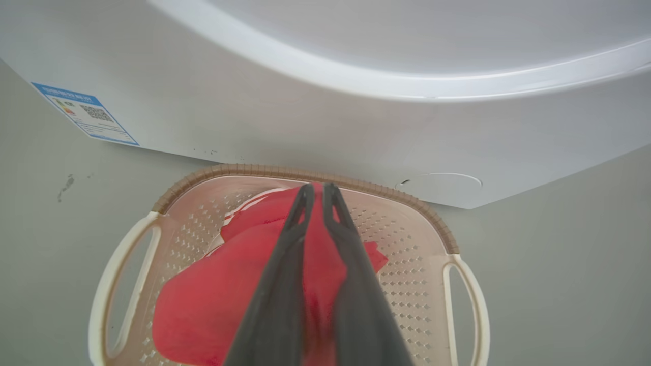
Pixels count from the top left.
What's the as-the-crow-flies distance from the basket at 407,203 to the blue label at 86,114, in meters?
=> ~0.392 m
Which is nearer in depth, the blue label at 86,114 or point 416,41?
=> point 416,41
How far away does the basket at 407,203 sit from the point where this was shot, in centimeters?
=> ~27.5 cm
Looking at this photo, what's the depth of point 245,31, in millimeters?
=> ~187 mm
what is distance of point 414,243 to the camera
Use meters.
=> ~0.298 m
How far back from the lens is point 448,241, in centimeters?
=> ~26.3 cm
